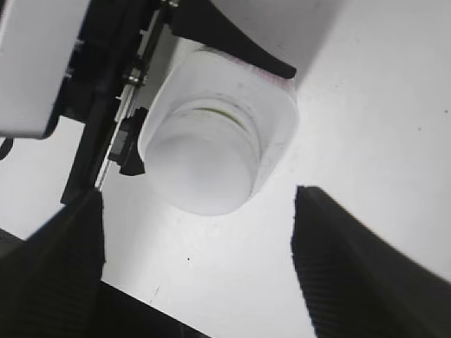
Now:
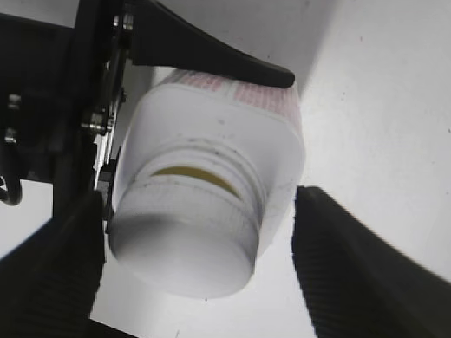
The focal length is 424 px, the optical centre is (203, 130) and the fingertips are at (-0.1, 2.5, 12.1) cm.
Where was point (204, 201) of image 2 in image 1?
[227, 130]
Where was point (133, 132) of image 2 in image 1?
[169, 84]
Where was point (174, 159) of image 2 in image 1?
[205, 103]
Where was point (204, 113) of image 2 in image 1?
[230, 75]
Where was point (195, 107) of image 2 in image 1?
[223, 70]
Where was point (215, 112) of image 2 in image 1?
[237, 77]
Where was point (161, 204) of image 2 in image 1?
[194, 127]
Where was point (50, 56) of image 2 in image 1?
[110, 15]
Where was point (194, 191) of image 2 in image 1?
[221, 123]
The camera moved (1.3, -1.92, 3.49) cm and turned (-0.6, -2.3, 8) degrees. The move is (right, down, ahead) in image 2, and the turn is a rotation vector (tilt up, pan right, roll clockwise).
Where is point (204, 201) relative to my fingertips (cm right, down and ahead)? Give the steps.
Same point in image 1: (227, 130)
Lens distortion: small
With the camera's turn undone = (227, 130) rotated by (0.6, 2.3, -8) degrees = (244, 121)
Parallax in y = 121 - 201 = -80 px
Pixels from centre = 121 - 130 = -9 px
Depth = (focal length × move down - pixels from centre × move ahead) / parallax = (424 × (-1.92) - (-9) × 3.49) / (-80) = (-814.08 - (-31.41)) / (-80) = -782.67 / (-80) = 9.8 cm
Right of the camera = (x - centre x) × depth / focal length = (204 - 203) × 9.8 / 424 = 0.0 cm
Down from the camera = (y - centre y) × depth / focal length = (201 - 130) × 9.8 / 424 = 1.6 cm
Offset = (right, down, depth) - fingertips = (0.0, 1.6, 9.8) - (-0.1, 2.5, 12.1) = (0.1, -0.9, -2.3) cm
If I closed now, would that point be between the fingertips? maybe
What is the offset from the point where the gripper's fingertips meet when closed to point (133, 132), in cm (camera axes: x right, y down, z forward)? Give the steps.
Same point in image 1: (169, 84)
Lens distortion: small
With the camera's turn undone = (169, 84) rotated by (0.6, 2.3, -8) degrees = (180, 84)
Parallax in y = 84 - 132 = -48 px
Pixels from centre = 84 - 130 = -46 px
Depth = (focal length × move down - pixels from centre × move ahead) / parallax = (424 × (-1.92) - (-46) × 3.49) / (-48) = (-814.08 - (-160.54)) / (-48) = -653.54 / (-48) = 13.6 cm
Right of the camera = (x - centre x) × depth / focal length = (133 - 203) × 13.6 / 424 = -2.2 cm
Down from the camera = (y - centre y) × depth / focal length = (132 - 130) × 13.6 / 424 = 0.1 cm
Offset = (right, down, depth) - fingertips = (-2.2, 0.1, 13.6) - (-0.1, 2.5, 12.1) = (-2.1, -2.4, 1.5) cm
If I closed now, would that point be between the fingertips? no
